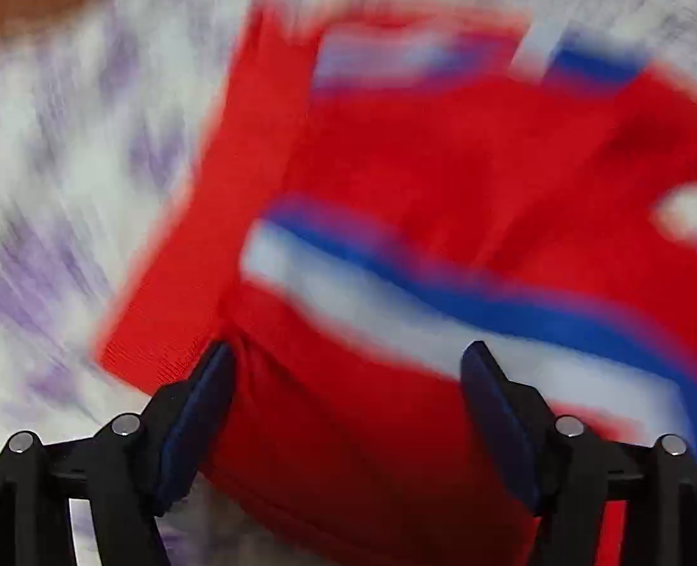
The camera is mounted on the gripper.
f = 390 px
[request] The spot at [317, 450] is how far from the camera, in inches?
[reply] 4.1in.
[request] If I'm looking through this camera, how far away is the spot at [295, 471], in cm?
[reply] 10.2cm.
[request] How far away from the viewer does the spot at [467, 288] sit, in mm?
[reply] 127mm.
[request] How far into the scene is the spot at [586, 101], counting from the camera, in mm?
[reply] 191mm.
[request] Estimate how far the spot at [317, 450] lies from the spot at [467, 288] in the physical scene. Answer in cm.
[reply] 7.0cm.
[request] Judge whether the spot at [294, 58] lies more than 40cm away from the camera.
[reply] Nope.
